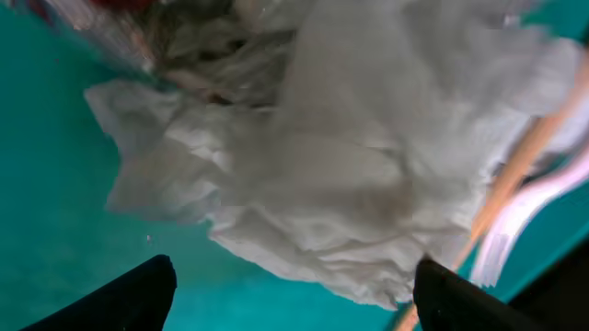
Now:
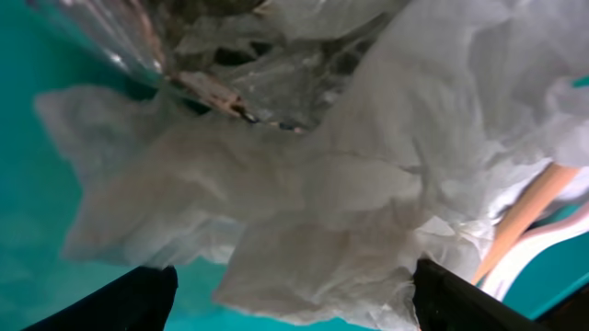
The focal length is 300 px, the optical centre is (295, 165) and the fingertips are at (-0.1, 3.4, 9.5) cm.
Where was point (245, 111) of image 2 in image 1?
[223, 99]
